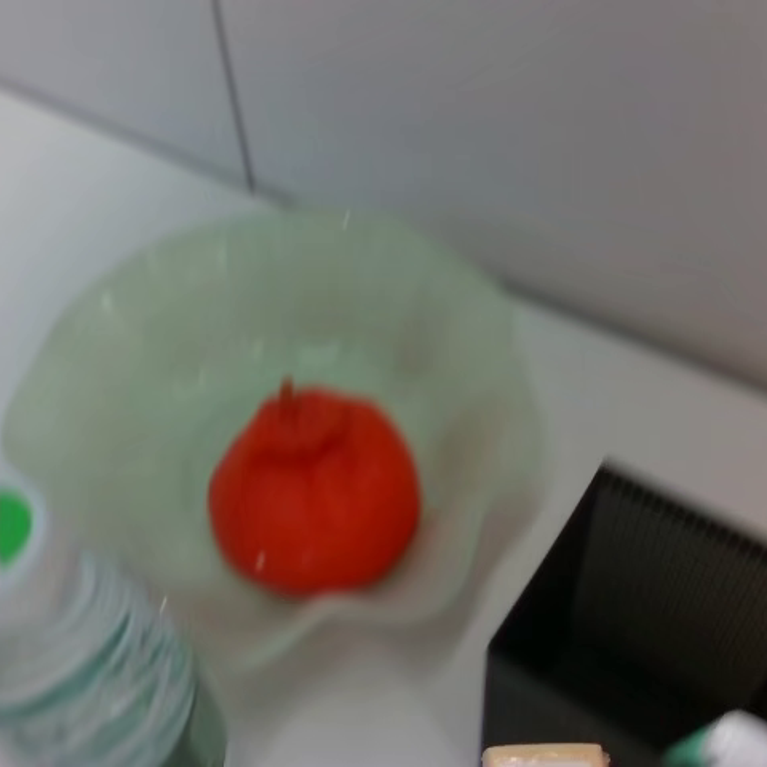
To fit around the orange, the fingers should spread 8.1 centimeters.
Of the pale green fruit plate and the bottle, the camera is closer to the bottle.
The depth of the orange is 36.7 centimeters.
